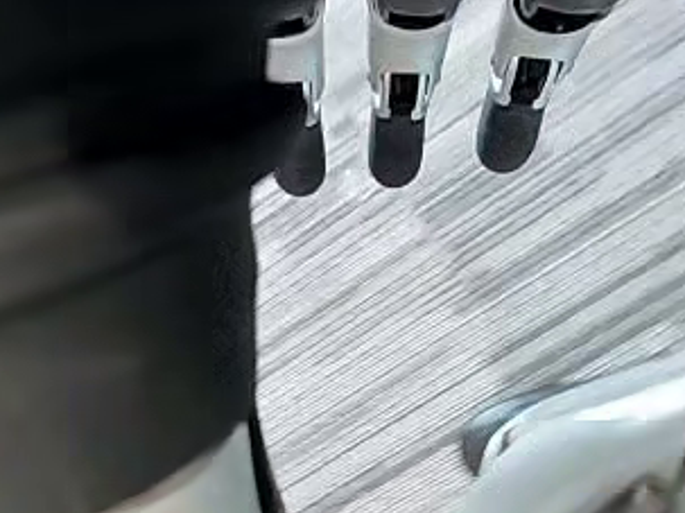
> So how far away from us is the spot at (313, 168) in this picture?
168 millimetres
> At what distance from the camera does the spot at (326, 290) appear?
560 millimetres
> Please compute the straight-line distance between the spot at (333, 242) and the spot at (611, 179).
216 millimetres
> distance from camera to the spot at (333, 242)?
561 millimetres
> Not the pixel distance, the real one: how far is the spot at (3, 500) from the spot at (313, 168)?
115 millimetres
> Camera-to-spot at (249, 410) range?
77 millimetres
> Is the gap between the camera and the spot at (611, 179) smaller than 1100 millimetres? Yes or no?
Yes
